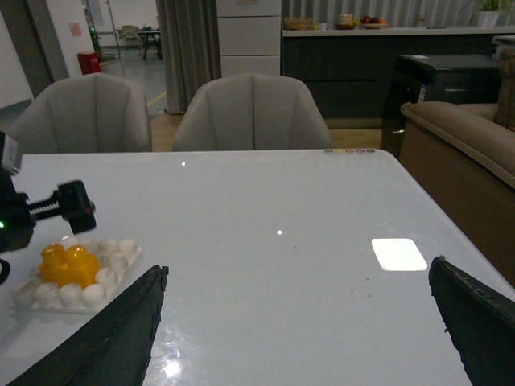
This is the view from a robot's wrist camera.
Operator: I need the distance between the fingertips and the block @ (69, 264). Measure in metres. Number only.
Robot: 0.404
